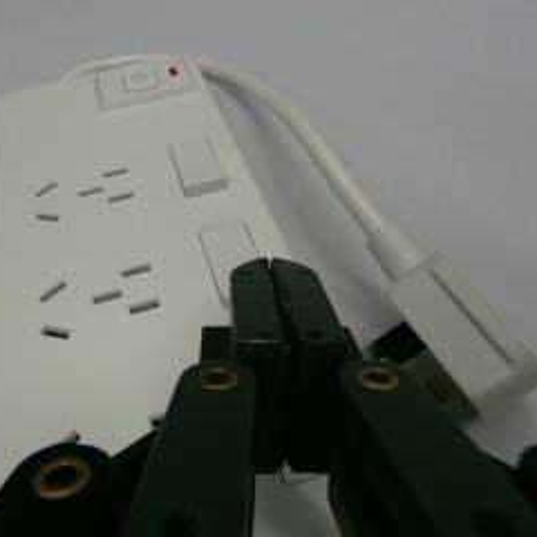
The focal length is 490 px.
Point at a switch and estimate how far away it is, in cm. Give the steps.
Position in the image: (200, 171)
Opposite edges: (177, 173), (216, 160)
Span in the image = sqrt((216 - 177)^2 + (173 - 160)^2) = 41 px
Real span: about 1.3 cm
Distance = focal length * real span / span in the image = 490 * 1.3 / 41 = 15.5 cm
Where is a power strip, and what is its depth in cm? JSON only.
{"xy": [128, 213], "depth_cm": 14.6}
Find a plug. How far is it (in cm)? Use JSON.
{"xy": [453, 343], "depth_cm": 10.4}
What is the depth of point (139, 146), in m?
0.167
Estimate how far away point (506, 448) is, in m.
0.117
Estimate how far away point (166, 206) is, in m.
0.147
